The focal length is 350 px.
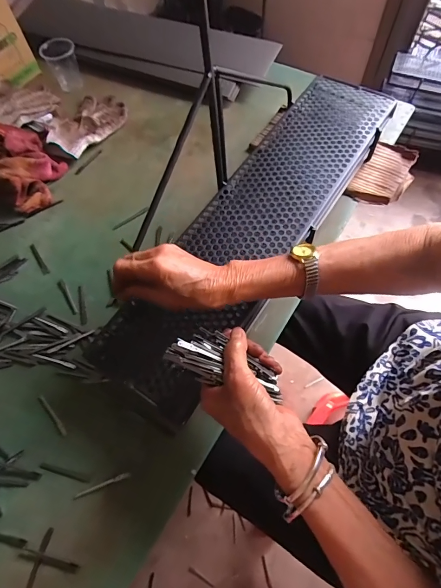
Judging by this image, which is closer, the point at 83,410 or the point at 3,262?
the point at 83,410

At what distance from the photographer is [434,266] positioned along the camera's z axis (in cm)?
35.2

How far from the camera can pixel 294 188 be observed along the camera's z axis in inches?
19.89

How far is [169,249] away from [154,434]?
0.228m

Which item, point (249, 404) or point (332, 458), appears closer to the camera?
point (249, 404)

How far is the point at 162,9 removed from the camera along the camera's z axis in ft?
4.212

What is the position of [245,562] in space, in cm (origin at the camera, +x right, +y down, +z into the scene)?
(6.0, 64.6, 83.7)

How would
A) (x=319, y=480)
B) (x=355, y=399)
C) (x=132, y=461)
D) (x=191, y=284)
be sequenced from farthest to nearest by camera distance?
1. (x=355, y=399)
2. (x=132, y=461)
3. (x=191, y=284)
4. (x=319, y=480)

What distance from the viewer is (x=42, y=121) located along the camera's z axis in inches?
27.39

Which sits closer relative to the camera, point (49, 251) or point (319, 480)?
point (319, 480)

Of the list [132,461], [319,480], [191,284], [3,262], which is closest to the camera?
[319,480]

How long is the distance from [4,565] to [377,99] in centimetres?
82.8

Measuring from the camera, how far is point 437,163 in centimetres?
135.0

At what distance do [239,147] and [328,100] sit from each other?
0.168 m

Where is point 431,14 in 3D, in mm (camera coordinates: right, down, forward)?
(968, -1280, 1592)

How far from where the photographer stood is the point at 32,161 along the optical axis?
0.616 metres

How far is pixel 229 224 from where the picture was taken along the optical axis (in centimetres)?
48.5

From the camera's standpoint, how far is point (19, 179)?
1.889ft

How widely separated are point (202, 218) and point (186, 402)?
0.251 meters

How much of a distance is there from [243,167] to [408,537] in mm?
492

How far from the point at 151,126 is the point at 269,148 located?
27.0 centimetres

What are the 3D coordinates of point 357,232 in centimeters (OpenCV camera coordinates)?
(51.1, -22.7, 129.6)

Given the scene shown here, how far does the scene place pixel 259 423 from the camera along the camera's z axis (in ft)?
0.962
